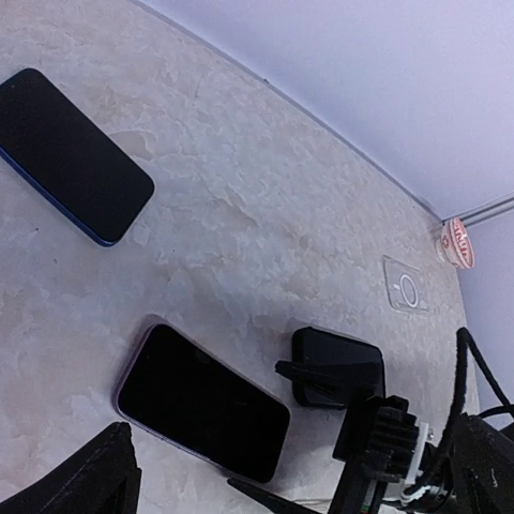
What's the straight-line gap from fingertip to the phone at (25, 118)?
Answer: Around 261 millimetres
